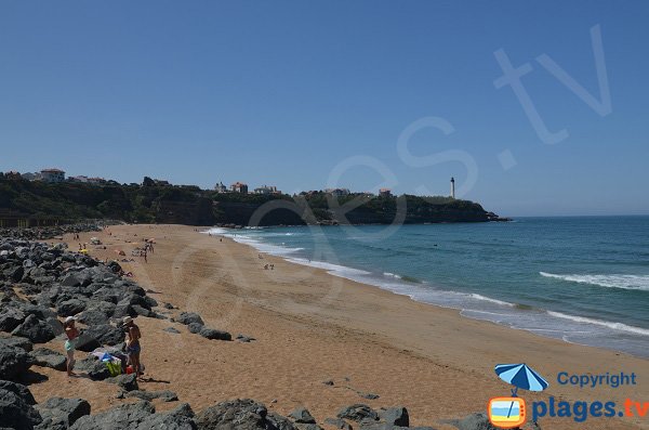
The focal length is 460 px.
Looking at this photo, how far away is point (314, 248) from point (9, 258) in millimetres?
39664

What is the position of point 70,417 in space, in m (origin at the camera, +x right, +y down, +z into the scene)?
(-3.22, 2.57, 5.79)

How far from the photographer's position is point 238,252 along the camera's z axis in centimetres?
4669

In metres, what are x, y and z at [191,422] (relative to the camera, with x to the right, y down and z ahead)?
(-1.51, 2.37, 5.21)

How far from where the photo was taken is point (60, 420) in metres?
5.57

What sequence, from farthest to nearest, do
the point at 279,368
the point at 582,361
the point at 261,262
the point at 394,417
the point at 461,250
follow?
the point at 461,250 > the point at 261,262 > the point at 582,361 > the point at 279,368 > the point at 394,417

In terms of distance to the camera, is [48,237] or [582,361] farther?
[48,237]

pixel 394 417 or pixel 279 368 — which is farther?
pixel 279 368

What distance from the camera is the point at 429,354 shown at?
46.0ft

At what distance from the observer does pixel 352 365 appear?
11.7 m

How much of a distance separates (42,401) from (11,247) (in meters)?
20.0

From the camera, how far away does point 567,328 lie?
1806 cm

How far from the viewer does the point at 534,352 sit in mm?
14672

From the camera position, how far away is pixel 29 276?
17000 millimetres

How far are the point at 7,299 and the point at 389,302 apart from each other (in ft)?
52.9

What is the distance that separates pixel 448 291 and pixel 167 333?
1872cm

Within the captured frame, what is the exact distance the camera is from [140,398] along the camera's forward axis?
7.62 m

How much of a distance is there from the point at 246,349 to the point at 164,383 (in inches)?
136

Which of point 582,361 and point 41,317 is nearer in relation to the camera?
point 41,317

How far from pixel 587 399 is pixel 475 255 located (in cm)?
3981

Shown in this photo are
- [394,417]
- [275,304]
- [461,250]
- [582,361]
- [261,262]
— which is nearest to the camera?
[394,417]

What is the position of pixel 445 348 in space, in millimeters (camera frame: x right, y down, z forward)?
(3945, 4352, 14914)

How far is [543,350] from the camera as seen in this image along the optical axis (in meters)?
14.9
